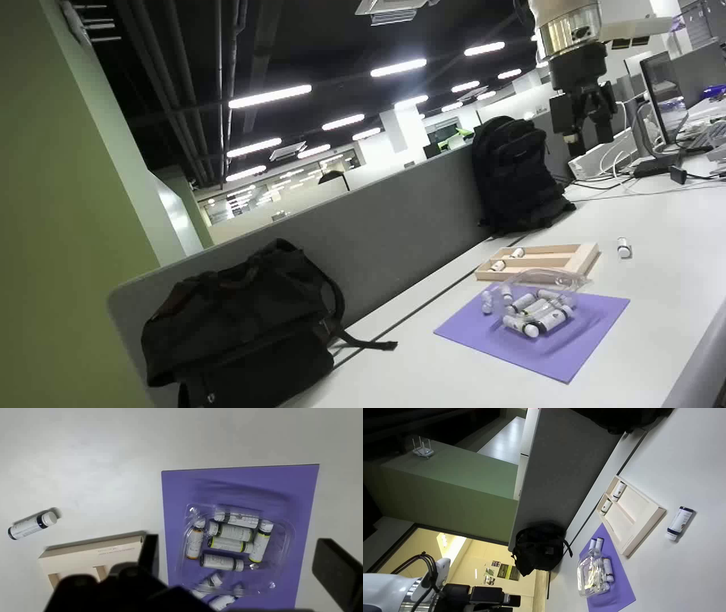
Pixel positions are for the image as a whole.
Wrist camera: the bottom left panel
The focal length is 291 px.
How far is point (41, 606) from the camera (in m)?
0.571
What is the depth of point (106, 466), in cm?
45.9
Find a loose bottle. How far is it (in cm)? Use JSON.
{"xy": [32, 525], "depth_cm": 47.4}
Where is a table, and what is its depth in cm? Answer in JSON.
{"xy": [87, 449], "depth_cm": 44.6}
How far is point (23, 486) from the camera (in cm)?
46.6
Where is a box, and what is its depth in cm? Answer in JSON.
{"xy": [87, 558], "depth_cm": 50.1}
